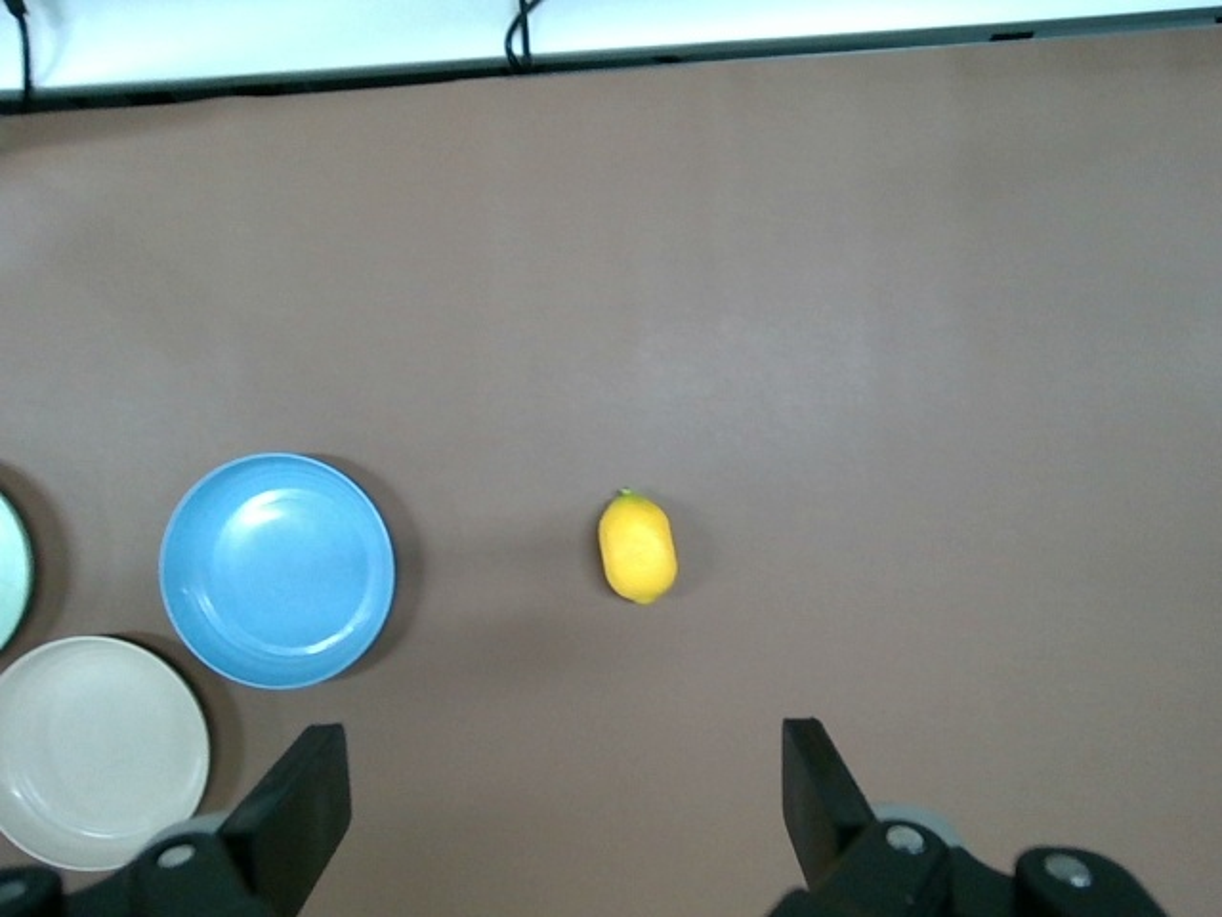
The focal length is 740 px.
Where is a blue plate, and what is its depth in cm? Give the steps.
Location: (277, 558)
Edge pixels: (277, 453), (277, 688)
Span in the image = 688 - 453 = 235 px
Real span ≈ 19.7 cm
Distance from the camera = focal length * real span / span in the image = 740 * 19.7 / 235 = 62.0 cm
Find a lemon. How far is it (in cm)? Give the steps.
Location: (634, 526)
Edge pixels: (627, 490), (647, 601)
Span in the image = sqrt((647 - 627)^2 + (601 - 490)^2) = 113 px
Real span ≈ 8.9 cm
Distance from the camera = focal length * real span / span in the image = 740 * 8.9 / 113 = 58.3 cm
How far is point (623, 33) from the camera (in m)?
0.623
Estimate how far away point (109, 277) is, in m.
0.641
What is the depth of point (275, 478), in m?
0.627
